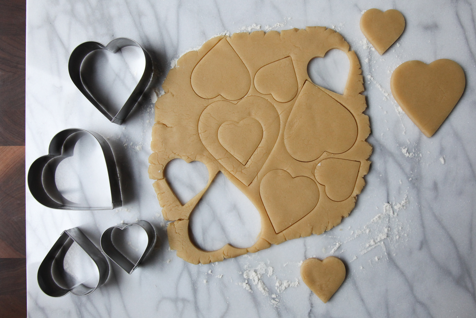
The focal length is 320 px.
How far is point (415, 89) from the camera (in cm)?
34.9
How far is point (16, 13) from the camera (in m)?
0.401
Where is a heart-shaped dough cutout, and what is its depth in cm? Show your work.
Pixel: (237, 116)
Opposite edges: (231, 102), (251, 182)
Size in pixels = sqrt((251 - 231)^2 + (182 - 102)^2) = 82 px
Actual size ≈ 9.0 cm
Distance = focal length * actual size / size in pixels = 320 * 9.0 / 82 = 35.1 cm
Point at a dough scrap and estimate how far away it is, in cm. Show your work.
Pixel: (272, 114)
Opposite edges: (169, 242), (341, 36)
Size in pixels = sqrt((341 - 169)^2 + (242 - 36)^2) = 268 px
Actual size ≈ 29.1 cm
Distance = focal length * actual size / size in pixels = 320 * 29.1 / 268 = 34.7 cm
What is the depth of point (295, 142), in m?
0.345
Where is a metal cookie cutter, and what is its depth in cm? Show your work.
Pixel: (51, 162)
Opposite edges: (27, 177), (115, 165)
Size in pixels = sqrt((115 - 27)^2 + (177 - 165)^2) = 89 px
Actual size ≈ 9.8 cm
Distance = focal length * actual size / size in pixels = 320 * 9.8 / 89 = 35.2 cm
